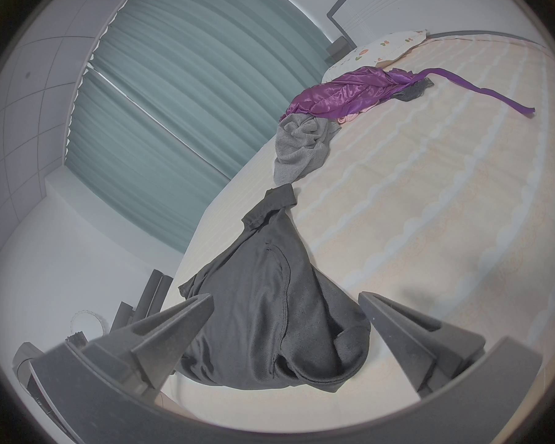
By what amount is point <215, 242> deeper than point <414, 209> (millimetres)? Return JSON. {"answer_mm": 472}
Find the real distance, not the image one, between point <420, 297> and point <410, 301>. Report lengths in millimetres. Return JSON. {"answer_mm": 9}
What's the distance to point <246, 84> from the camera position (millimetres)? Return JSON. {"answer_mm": 1128}
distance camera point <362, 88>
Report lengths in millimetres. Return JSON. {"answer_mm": 306}
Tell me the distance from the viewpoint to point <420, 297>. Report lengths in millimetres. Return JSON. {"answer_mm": 98}
